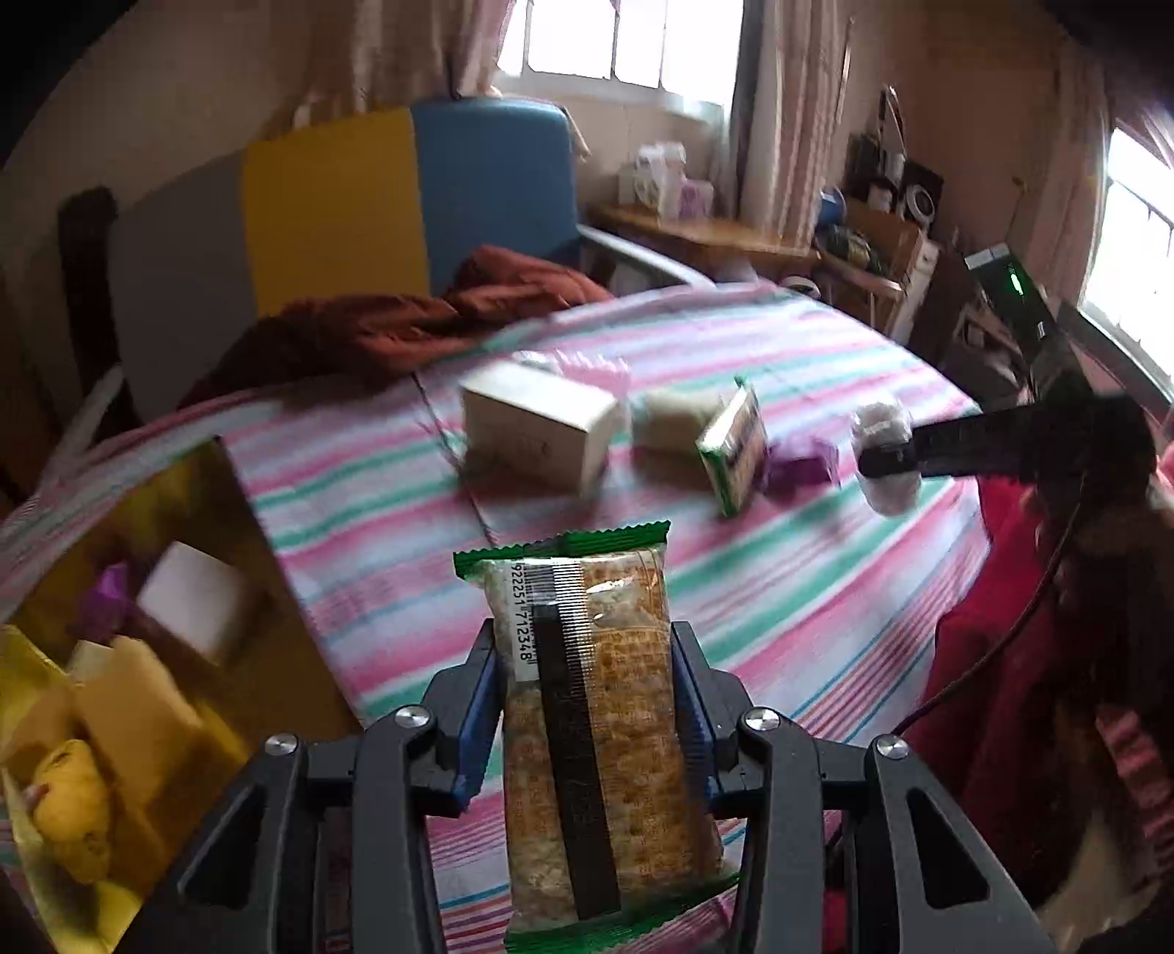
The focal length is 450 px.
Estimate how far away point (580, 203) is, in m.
1.16
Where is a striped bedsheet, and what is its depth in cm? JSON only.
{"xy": [771, 588], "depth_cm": 25.1}
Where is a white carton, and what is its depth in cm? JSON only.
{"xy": [536, 434], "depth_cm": 28.4}
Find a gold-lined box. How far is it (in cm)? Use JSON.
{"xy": [271, 624], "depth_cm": 20.8}
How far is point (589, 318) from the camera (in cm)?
49.7
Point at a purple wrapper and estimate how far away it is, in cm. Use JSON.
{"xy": [800, 463], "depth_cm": 30.4}
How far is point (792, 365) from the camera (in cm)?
48.5
